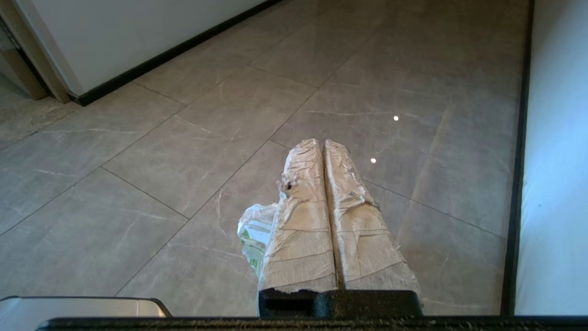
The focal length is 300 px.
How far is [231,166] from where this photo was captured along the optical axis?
3.340 feet

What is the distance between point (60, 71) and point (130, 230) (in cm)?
77.0

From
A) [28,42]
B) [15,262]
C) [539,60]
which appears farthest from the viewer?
[539,60]

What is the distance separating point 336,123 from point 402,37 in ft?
3.174

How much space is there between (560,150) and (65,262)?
1.353 meters

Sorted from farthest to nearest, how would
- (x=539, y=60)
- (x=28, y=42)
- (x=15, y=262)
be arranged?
1. (x=539, y=60)
2. (x=28, y=42)
3. (x=15, y=262)

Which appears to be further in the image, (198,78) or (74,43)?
(198,78)

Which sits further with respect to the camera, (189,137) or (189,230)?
(189,137)

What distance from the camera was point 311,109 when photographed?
1255 millimetres

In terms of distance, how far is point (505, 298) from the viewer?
28.78 inches

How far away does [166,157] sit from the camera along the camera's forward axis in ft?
3.417

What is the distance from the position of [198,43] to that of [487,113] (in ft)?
4.912

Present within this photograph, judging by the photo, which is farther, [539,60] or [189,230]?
[539,60]

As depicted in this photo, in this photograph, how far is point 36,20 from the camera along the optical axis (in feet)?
3.313

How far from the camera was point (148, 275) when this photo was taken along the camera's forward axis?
29.53 inches

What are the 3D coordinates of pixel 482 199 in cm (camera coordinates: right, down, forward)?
(60.2, 10.5, 94.1)

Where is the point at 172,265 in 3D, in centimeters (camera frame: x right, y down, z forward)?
(-31.7, 25.5, 77.1)

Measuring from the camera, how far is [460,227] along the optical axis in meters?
0.869

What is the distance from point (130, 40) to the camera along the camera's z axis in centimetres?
131.7

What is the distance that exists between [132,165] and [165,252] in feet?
1.251

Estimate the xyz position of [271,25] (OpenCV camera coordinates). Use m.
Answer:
(-0.142, -0.891, 1.861)

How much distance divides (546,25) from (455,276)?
5.110 feet

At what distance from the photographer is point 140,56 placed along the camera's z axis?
4.565 feet
